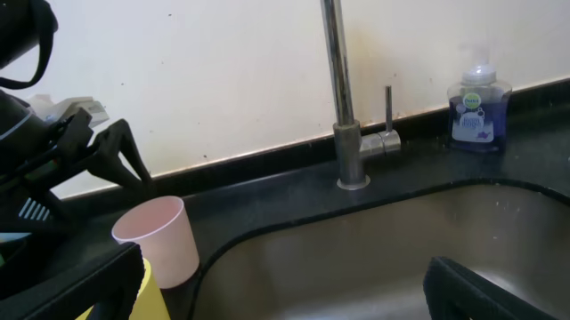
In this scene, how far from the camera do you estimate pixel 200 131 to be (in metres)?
0.461

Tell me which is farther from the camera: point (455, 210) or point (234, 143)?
point (234, 143)

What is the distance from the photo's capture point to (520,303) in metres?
0.065

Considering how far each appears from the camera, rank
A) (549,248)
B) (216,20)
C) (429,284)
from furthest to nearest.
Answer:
(216,20) → (549,248) → (429,284)

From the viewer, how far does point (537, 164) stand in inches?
14.03

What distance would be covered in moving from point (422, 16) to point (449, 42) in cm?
6.0

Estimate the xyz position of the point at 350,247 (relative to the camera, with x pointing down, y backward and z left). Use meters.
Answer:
(0.106, -0.362, -0.083)

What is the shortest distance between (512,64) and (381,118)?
22.1cm

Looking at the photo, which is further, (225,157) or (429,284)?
(225,157)

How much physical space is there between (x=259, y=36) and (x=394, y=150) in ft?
0.807

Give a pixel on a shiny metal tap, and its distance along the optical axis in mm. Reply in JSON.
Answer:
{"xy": [343, 89], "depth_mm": 353}

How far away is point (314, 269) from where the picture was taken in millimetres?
367

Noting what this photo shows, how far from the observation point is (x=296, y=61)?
0.432m

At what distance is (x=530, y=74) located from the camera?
0.468m

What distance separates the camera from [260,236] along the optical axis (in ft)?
1.165

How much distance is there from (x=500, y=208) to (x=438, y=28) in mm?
269

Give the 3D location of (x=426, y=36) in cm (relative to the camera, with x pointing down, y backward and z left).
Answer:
(-18.9, -43.3, -21.3)

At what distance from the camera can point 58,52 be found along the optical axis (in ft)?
1.338
